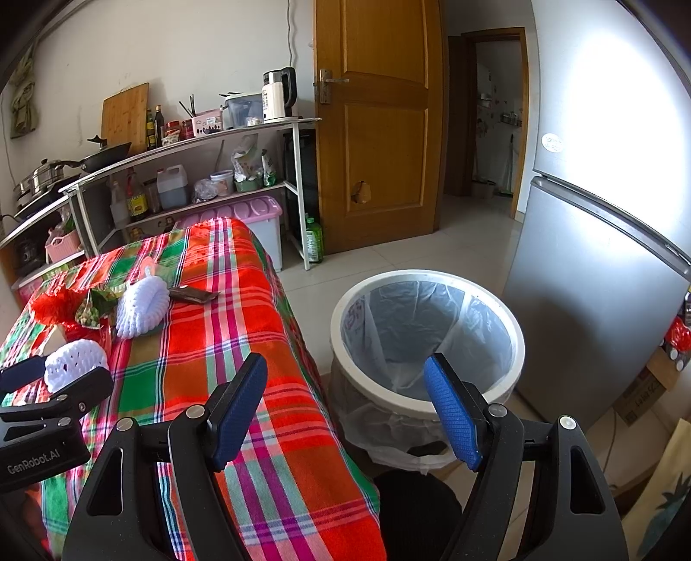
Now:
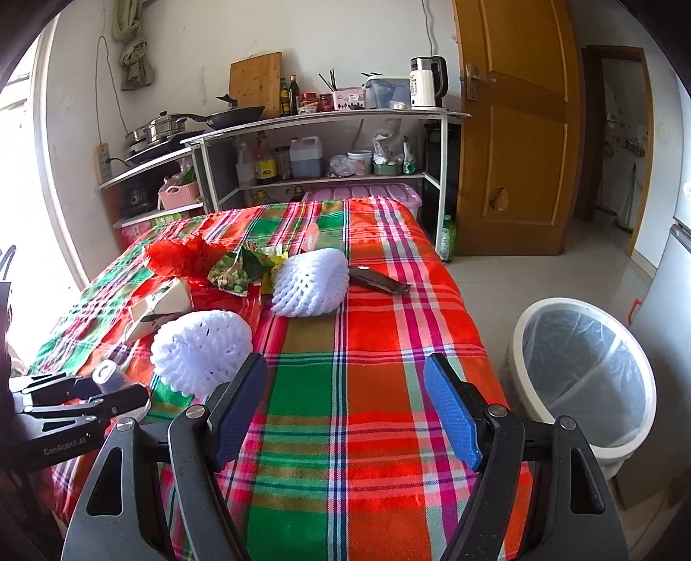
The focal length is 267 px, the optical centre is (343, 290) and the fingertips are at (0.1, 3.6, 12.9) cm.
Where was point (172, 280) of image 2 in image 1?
[53, 327]
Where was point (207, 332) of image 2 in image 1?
[71, 356]
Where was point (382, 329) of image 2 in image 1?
[195, 333]
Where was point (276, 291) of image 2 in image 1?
[117, 320]
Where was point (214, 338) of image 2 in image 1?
[82, 360]
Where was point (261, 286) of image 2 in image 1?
[108, 318]
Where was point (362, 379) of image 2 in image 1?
[175, 374]
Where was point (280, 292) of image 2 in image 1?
[119, 320]
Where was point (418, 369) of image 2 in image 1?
[216, 360]
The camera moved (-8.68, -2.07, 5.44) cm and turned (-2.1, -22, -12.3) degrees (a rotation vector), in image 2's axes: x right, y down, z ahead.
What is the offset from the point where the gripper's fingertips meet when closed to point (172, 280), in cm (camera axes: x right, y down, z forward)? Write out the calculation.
Match in image 1: (53, 327)
Lens distortion: too large to triangulate
Depth by eye: about 24.3 cm
Right of the camera: about -18.2 cm
Down from the camera: about -1.0 cm
From the fingertips = (right, down, depth) - fingertips = (-18.2, -1.0, 24.3) - (0.1, 3.6, 12.9) = (-18.3, -4.6, 11.4) cm
Between the fingers? no
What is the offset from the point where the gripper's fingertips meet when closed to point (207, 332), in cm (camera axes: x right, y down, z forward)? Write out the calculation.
Match in image 1: (71, 356)
Lens distortion: large, but it has little effect on this depth
Corrected for the turn = (71, 356) rotated by (2.1, 22, 12.3) degrees = (222, 296)
Parallax in y = 296 - 332 = -36 px
Pixels from centre = 296 - 290 = 6 px
Depth = (focal length * move down - pixels from centre * move ahead) / parallax = (267 * (-2.07) - 6 * 5.44) / (-36) = (-552.69 - 32.64) / (-36) = -585.33 / (-36) = 16.3 cm
Right of the camera: about -9.2 cm
Down from the camera: about 2.9 cm
From the fingertips = (right, down, depth) - fingertips = (-9.2, 2.9, 16.3) - (0.1, 3.6, 12.9) = (-9.3, -0.7, 3.4) cm
Between the fingers? no
